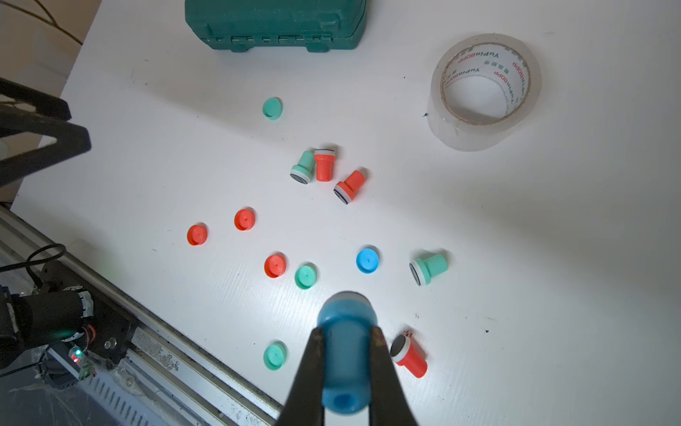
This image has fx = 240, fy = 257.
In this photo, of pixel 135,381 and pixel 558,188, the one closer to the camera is pixel 558,188.
